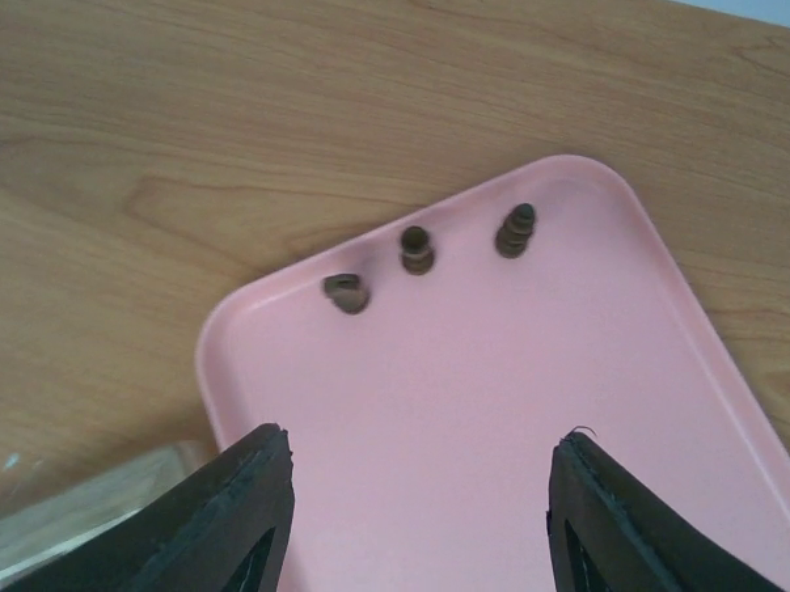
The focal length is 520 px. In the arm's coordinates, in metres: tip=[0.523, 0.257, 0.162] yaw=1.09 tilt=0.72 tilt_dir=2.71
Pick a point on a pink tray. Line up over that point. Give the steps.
Pink tray: pixel (426, 405)
Spot straight below the gripper: (440, 436)
Offset right in the image: about -0.006 m
Offset up in the image: about 0.014 m
Image right, in the arm's axes = (cos(yaw), sin(yaw)) = (cos(1.09), sin(1.09)) = (0.462, 0.887)
Image up, in the arm's axes = (-sin(yaw), cos(yaw)) = (-0.887, 0.462)
Move = offset right * image right + offset up * image up = -0.006 * (0.462, 0.887) + 0.014 * (-0.887, 0.462) = (-0.015, 0.001) m
New position = tip + move = (0.523, 0.257) + (-0.015, 0.001) = (0.508, 0.258) m
Distance to move = sqrt((-0.015)^2 + 0.001^2) = 0.015 m
Lined up before the move (within 0.02 m)? 0.015 < 0.02, so yes
